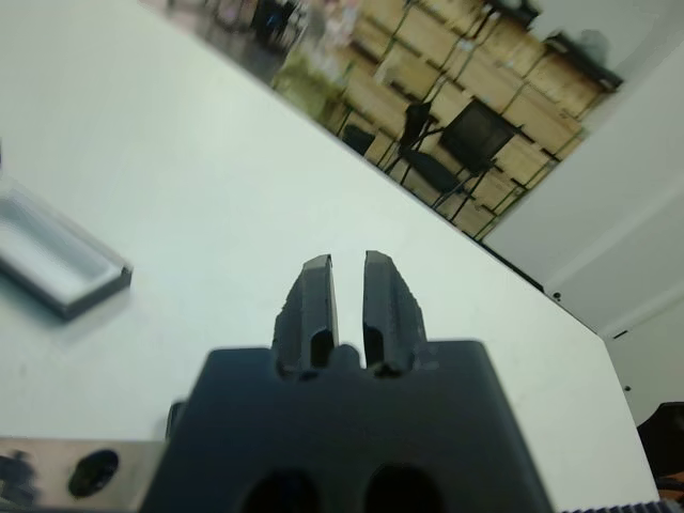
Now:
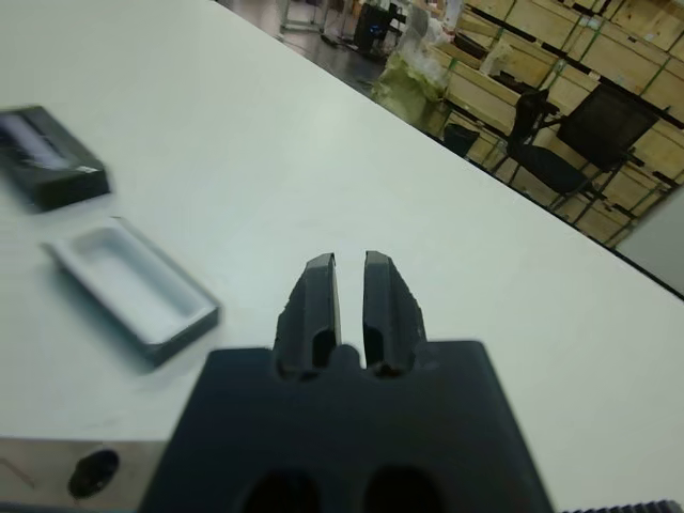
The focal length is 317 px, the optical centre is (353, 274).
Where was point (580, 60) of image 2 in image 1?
[457, 79]
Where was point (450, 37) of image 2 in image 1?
[347, 42]
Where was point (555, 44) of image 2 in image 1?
[437, 61]
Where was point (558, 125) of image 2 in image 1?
[439, 134]
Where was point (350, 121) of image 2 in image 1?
[249, 110]
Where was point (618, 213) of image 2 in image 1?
[484, 212]
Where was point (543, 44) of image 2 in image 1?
[427, 60]
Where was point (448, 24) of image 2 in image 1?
[345, 28]
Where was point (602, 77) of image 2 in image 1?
[473, 95]
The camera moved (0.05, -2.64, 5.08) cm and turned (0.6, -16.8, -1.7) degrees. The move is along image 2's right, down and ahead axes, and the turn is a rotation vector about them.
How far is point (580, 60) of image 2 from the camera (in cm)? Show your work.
Same point in image 1: (457, 79)
Lens distortion: small
Without the rotation = (457, 79) rotated by (-0.6, 16.8, 1.7) degrees = (581, 58)
Shift in y = 58 - 60 = -2 px, too small to triangulate
Estimated depth ≈ 216.2 cm
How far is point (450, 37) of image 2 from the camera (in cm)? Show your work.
Same point in image 1: (347, 42)
Lens distortion: small
Without the rotation = (347, 42) rotated by (-0.6, 16.8, 1.7) degrees = (449, 39)
Shift in y = 39 - 37 = 2 px, too small to triangulate
Estimated depth ≈ 230.7 cm
